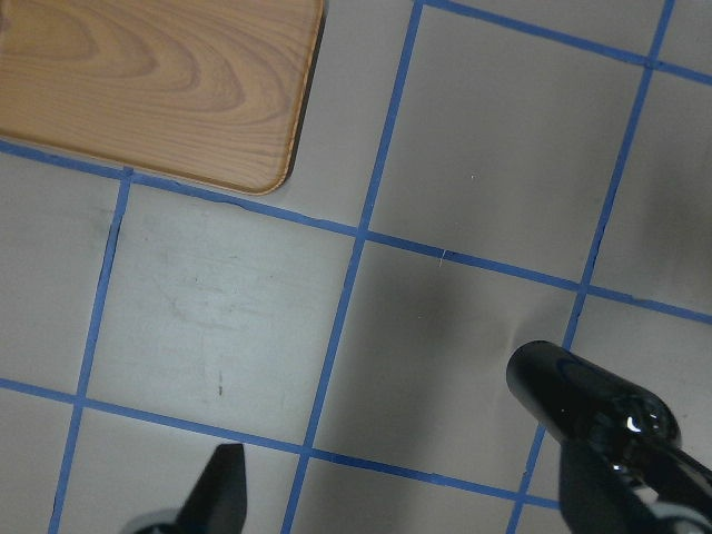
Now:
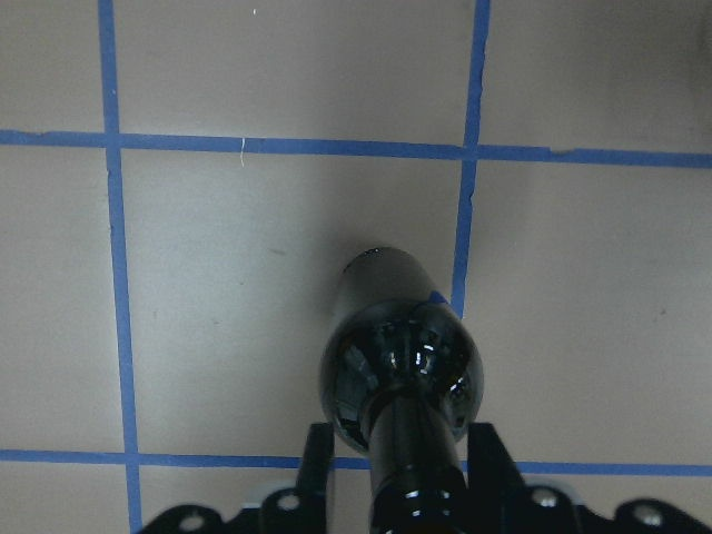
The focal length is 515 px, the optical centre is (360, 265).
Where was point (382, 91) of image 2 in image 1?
[537, 240]
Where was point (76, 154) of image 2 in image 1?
[335, 237]
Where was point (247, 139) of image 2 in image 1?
[446, 251]
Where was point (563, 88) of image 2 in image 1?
[647, 261]
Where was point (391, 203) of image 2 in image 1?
[527, 309]
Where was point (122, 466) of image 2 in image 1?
[297, 456]
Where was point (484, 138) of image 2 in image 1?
[593, 281]
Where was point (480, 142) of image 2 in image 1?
[590, 283]
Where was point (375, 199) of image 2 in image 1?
[518, 305]
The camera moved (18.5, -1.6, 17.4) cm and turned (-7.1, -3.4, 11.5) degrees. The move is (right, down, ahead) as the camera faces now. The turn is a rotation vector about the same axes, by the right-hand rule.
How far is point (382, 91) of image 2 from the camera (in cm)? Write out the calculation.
In image 1: (537, 240)
Lens distortion: small
Corrected for the turn = (537, 240) rotated by (7.1, 3.4, -11.5) degrees = (560, 135)
Shift in x = 560 - 382 = 178 px
Pixels from centre = 560 - 360 = 200 px
Depth = (focal length * move right - pixels from centre * move ahead) / shift = (515 * 18.5 - 200 * 17.4) / 178 = (9527.5 - 3480) / 178 = 6047.5 / 178 = 34.0 cm
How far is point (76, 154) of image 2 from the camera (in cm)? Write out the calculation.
In image 1: (335, 237)
Lens distortion: small
Corrected for the turn = (335, 237) rotated by (7.1, 3.4, -11.5) degrees = (354, 175)
Shift in x = 354 - 76 = 278 px
Pixels from centre = 354 - 360 = -6 px
Depth = (focal length * move right - pixels from centre * move ahead) / shift = (515 * 18.5 - (-6) * 17.4) / 278 = (9527.5 - (-104.4)) / 278 = 9631.9 / 278 = 34.6 cm
